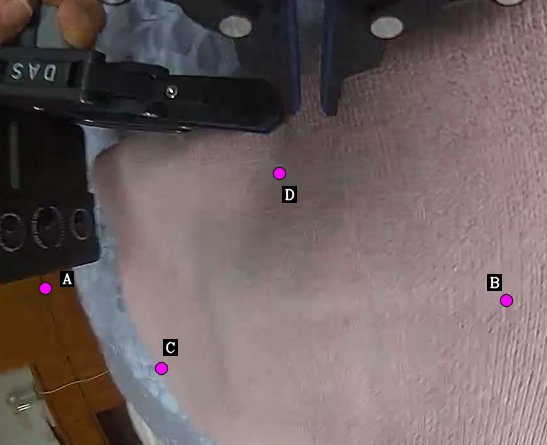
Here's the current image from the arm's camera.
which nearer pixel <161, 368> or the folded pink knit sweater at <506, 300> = the folded pink knit sweater at <506, 300>
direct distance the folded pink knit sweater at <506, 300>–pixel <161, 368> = 32 centimetres
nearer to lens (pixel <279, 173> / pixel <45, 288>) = pixel <279, 173>
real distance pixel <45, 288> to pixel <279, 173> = 169 centimetres
